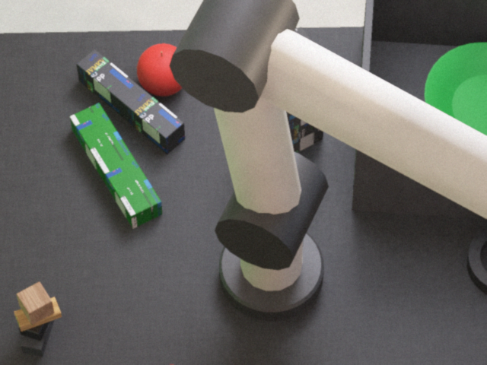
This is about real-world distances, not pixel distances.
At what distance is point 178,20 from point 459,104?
55.46 inches

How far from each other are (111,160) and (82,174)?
0.057m

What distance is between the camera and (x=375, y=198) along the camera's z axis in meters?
2.437

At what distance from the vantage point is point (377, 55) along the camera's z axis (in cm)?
260.2

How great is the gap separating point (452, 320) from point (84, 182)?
0.551 m

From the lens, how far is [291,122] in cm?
244.4

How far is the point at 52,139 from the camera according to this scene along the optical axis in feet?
8.317

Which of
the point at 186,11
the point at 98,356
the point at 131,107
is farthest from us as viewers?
the point at 186,11

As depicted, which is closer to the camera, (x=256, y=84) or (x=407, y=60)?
(x=256, y=84)

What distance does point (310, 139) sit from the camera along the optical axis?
2510 mm

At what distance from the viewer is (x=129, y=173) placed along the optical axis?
8.077 feet

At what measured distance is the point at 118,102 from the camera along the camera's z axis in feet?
8.287

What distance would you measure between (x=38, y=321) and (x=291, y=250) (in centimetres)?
36.0

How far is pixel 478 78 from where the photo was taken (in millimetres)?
2512

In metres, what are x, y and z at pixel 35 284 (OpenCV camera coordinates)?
(-0.271, 0.133, 2.309)

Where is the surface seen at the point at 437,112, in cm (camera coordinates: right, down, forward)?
(21.9, -7.8, 199.1)

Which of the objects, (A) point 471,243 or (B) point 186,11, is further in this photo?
(B) point 186,11
